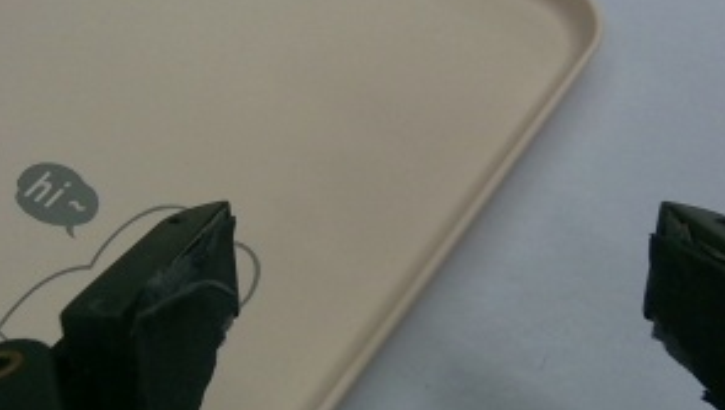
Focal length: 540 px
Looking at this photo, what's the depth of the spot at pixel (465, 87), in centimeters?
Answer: ~19.4cm
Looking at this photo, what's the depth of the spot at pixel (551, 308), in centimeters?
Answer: ~15.3cm
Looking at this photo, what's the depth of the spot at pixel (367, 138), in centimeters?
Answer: ~18.4cm
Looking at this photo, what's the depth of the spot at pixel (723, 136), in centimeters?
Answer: ~18.2cm
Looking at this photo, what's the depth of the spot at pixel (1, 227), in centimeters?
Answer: ~17.2cm
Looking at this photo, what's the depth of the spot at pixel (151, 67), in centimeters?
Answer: ~20.5cm
